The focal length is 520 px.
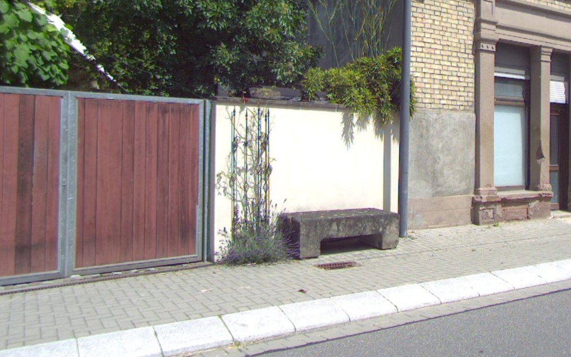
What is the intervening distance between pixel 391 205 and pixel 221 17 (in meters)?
3.67

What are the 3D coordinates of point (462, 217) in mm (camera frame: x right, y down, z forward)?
(3018, 655, 8721)

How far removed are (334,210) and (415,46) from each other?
3024 millimetres

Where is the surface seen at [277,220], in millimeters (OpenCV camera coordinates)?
(-85, 512, 6778)

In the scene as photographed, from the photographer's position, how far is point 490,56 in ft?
29.5

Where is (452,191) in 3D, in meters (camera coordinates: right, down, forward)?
(2.82, 0.22, 8.59)

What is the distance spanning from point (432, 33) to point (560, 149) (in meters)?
4.35

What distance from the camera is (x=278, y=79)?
741cm

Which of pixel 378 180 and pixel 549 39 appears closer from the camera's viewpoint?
pixel 378 180

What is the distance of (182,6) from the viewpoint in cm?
741

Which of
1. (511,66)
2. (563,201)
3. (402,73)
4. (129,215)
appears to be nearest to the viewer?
(129,215)

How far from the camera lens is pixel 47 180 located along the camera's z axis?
575 centimetres

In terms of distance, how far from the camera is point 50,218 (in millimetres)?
5805

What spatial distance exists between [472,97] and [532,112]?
1815mm

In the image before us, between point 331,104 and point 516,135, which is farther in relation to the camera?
point 516,135

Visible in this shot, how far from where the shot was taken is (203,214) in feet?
21.7

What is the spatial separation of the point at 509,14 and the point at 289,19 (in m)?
4.46

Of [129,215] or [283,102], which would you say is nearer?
[129,215]

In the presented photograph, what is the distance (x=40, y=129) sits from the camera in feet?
18.6

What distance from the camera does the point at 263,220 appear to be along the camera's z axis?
6.92 metres

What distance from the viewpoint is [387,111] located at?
7.84 m

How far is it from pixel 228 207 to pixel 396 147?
2714mm

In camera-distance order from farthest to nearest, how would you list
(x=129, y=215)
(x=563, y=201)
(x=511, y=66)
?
(x=563, y=201) → (x=511, y=66) → (x=129, y=215)
